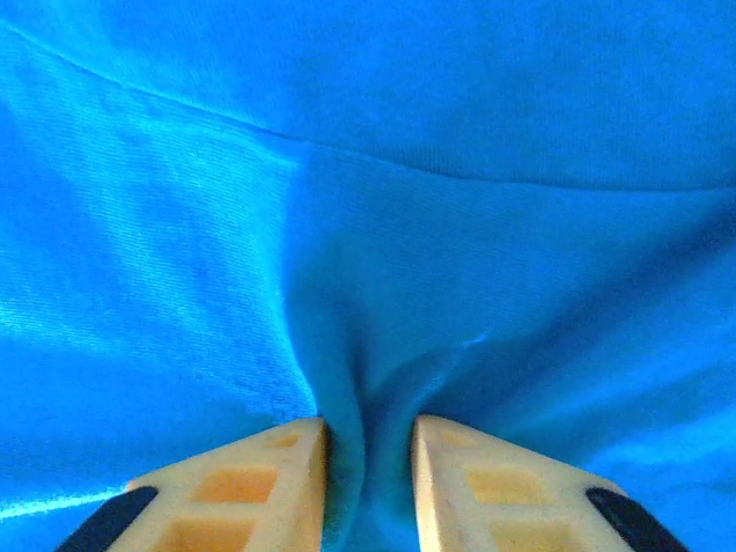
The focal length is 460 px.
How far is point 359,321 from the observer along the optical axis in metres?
0.083

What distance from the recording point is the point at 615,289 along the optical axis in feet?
0.271

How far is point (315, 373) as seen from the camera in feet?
0.277

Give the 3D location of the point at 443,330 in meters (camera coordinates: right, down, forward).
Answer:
(0.014, 0.010, 0.084)

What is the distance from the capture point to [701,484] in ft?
0.313

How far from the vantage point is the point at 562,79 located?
0.236 ft

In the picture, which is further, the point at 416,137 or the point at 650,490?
the point at 650,490

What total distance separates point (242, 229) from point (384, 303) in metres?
0.028

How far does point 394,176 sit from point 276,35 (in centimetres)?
2.8

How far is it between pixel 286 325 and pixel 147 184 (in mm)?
34

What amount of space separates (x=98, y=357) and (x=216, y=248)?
0.032 metres

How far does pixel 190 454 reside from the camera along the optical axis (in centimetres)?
9.2

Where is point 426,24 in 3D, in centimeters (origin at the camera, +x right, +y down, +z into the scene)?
(0.9, -3.8, 6.9)

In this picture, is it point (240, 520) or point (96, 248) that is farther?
point (96, 248)

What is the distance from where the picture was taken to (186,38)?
0.069 m

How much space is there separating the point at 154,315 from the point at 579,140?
80mm

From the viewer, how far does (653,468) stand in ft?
0.308

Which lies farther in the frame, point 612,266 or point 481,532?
point 612,266

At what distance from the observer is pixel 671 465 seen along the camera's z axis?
9.4 centimetres

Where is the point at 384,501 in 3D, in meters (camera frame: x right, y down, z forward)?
(0.004, 0.048, 0.097)

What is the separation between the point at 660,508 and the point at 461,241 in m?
0.076
